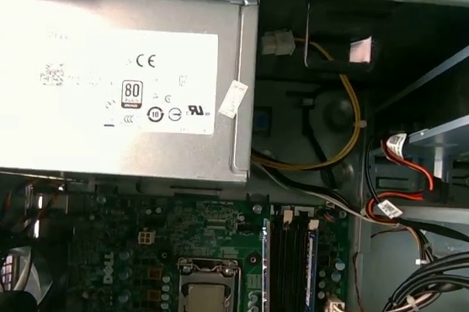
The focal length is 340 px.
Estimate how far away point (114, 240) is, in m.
0.280
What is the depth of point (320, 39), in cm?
14.7
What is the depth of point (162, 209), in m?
0.280
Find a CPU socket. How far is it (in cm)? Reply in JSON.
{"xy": [207, 282], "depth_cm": 27.8}
